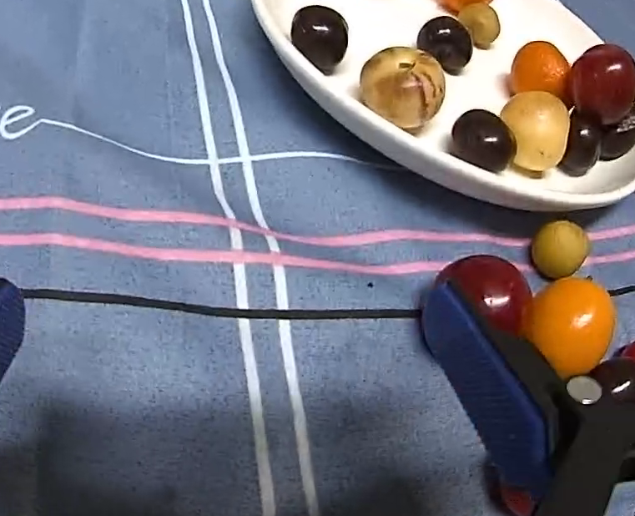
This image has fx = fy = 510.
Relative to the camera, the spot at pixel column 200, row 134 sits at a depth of 206 mm.
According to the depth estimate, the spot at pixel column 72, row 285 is 154 mm from the camera.
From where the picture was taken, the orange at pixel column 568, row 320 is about 167 mm away.
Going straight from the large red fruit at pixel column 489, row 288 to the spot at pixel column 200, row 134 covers 130 mm.
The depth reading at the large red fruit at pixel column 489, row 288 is 162 mm.
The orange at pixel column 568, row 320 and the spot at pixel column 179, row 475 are 135 mm apart.
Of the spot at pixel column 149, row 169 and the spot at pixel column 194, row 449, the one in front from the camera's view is the spot at pixel column 194, row 449.
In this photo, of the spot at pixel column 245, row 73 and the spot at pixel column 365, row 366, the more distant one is the spot at pixel column 245, row 73.
